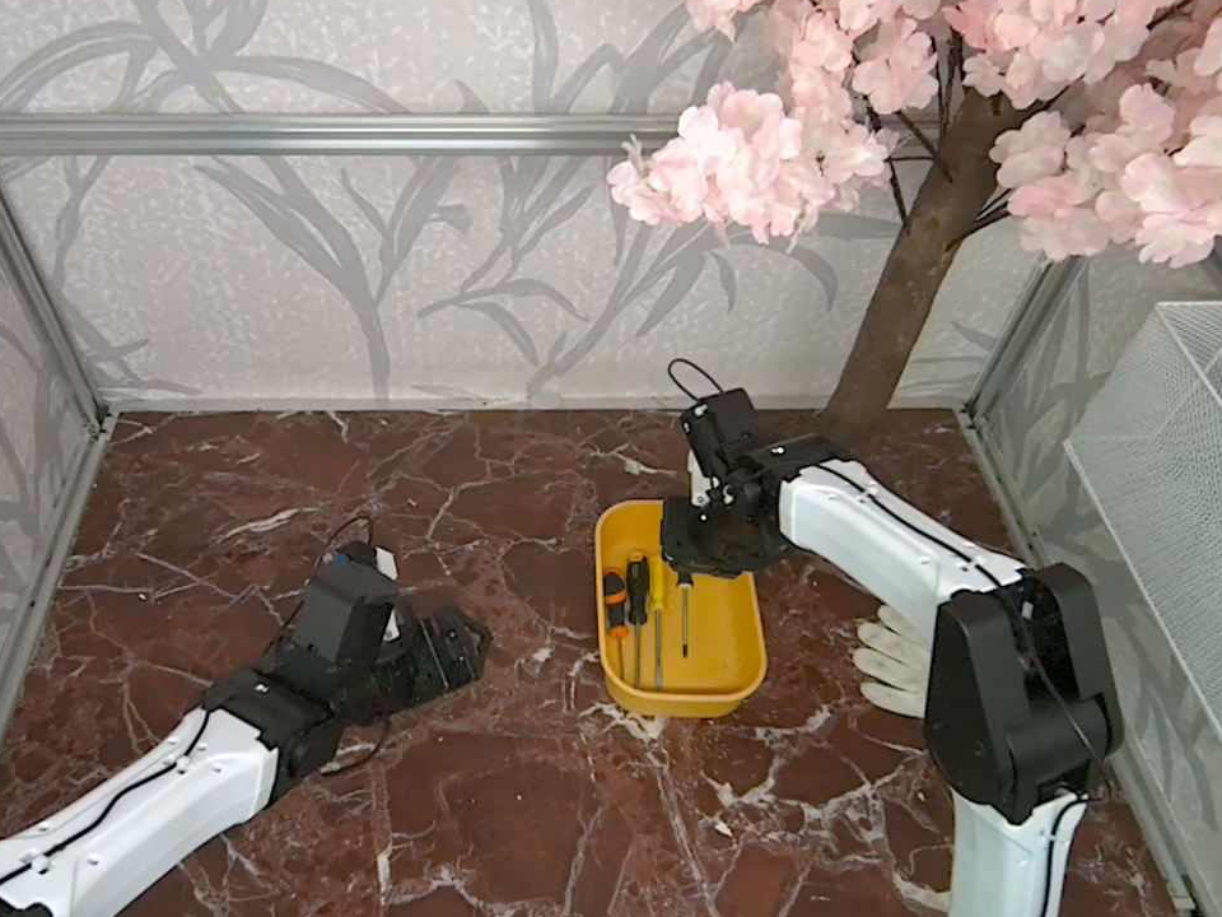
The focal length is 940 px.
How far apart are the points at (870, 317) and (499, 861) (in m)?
0.646
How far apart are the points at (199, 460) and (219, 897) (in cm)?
54.1
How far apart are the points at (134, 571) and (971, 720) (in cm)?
87.3
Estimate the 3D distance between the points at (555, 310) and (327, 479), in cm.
35.2
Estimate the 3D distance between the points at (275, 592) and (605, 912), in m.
0.483
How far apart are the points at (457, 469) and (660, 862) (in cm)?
51.8
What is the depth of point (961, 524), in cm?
111.8
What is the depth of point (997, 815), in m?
0.559
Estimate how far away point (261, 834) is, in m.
0.878
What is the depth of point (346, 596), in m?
0.648
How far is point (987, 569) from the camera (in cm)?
56.4
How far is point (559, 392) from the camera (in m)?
1.256
